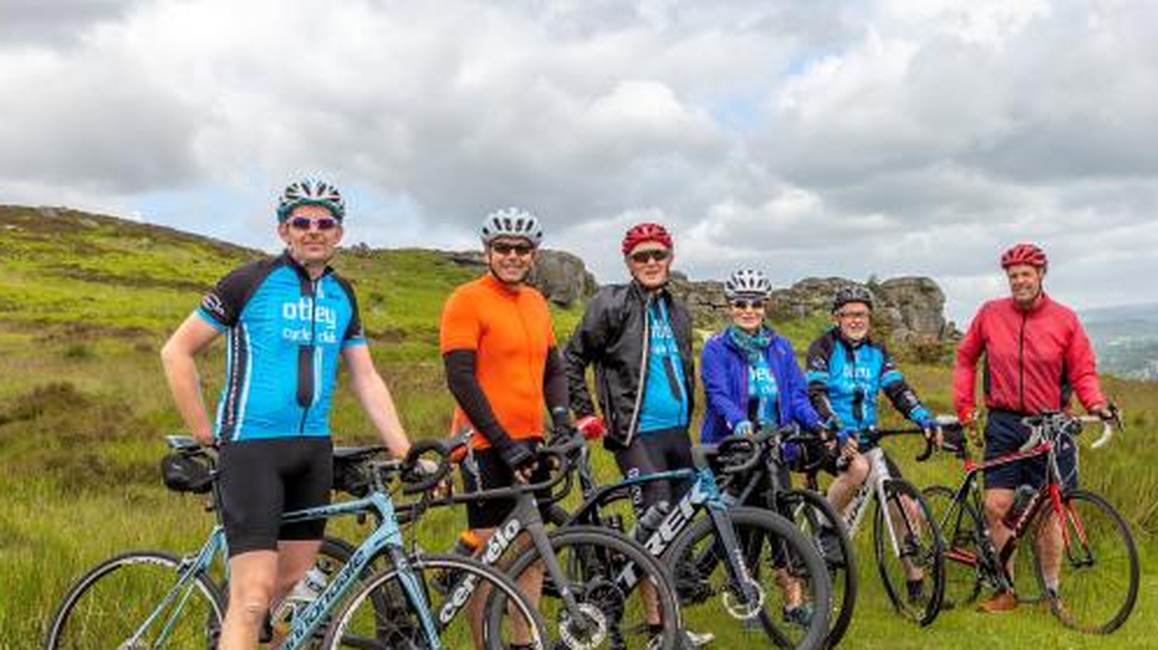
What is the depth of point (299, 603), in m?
4.832
